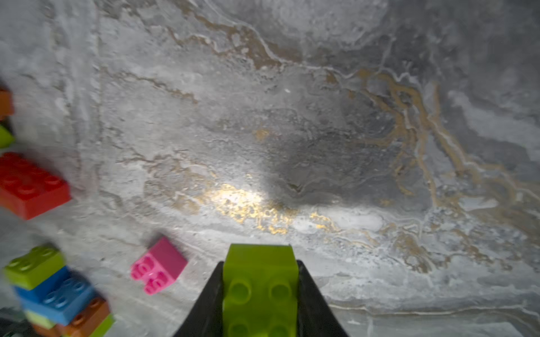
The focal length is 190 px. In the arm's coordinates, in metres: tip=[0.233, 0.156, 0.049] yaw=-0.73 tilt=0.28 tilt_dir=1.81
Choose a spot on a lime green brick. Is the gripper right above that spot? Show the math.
Lime green brick: at (260, 280)
Spot straight below the gripper: (263, 272)
Offset right in the image: about 0.002 m
Offset up in the image: about 0.011 m (measured parallel to the ground, though from here the point appears below the landing spot)
Image right, in the arm's axes = (cos(yaw), sin(yaw)) = (cos(-0.73), sin(-0.73)) = (0.745, -0.667)
Image up, in the arm's axes = (-sin(yaw), cos(yaw)) = (0.667, 0.745)
Move = offset right * image right + offset up * image up = 0.002 * (0.745, -0.667) + 0.011 * (0.667, 0.745) = (0.009, 0.007) m
New position = tip + move = (0.233, 0.156) + (0.009, 0.007) = (0.242, 0.163) m
Distance to move = sqrt(0.009^2 + 0.007^2) = 0.011 m
Lined up (within 0.02 m)? 0.011 < 0.02, so yes
